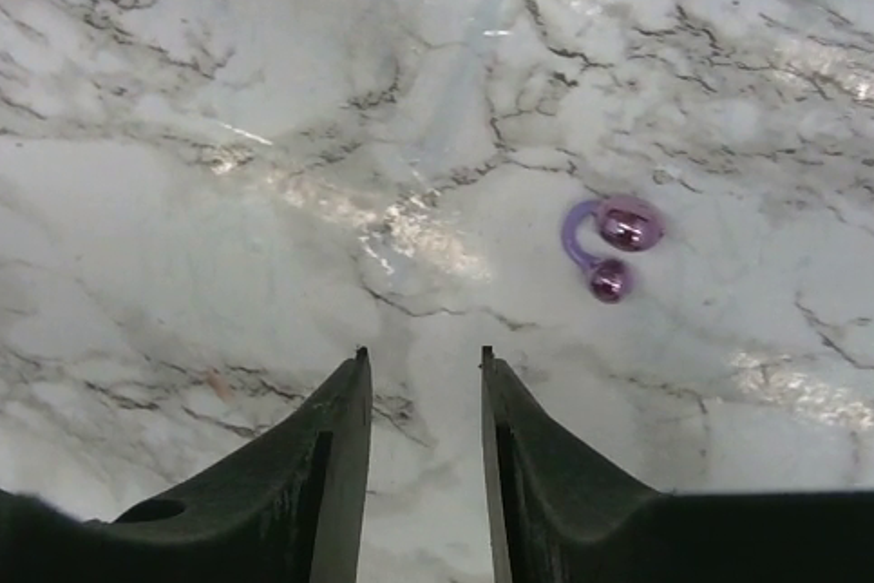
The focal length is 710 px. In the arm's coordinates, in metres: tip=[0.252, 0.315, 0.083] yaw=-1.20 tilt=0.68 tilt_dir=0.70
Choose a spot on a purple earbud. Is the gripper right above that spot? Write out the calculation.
Purple earbud: at (632, 227)
Spot straight below the gripper: (489, 299)
Offset right in the picture: about 0.041 m
Offset up in the picture: about 0.023 m
Picture right, in the arm's axes = (cos(yaw), sin(yaw)) = (cos(-1.20), sin(-1.20)) = (0.362, -0.932)
Picture up, in the arm's axes = (-sin(yaw), cos(yaw)) = (0.932, 0.362)
Move = offset right * picture right + offset up * picture up = 0.041 * (0.362, -0.932) + 0.023 * (0.932, 0.362) = (0.036, -0.030) m
New position = tip + move = (0.252, 0.315) + (0.036, -0.030) = (0.288, 0.285) m
Distance to move = sqrt(0.036^2 + (-0.030)^2) = 0.047 m
Lined up (within 0.02 m)? 0.047 >= 0.02, so no
